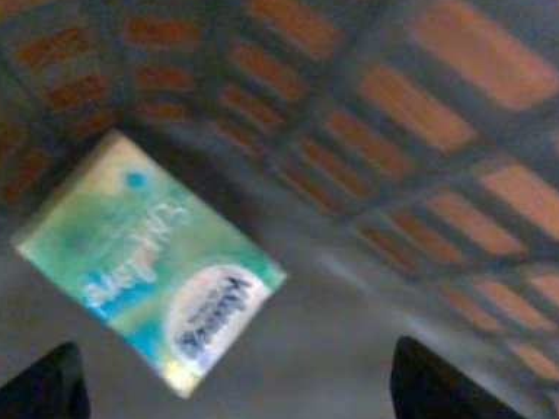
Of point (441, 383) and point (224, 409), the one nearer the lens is point (441, 383).
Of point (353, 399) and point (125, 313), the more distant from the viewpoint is point (353, 399).
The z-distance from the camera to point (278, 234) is 182 millimeters.
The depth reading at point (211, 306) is 142 millimeters.
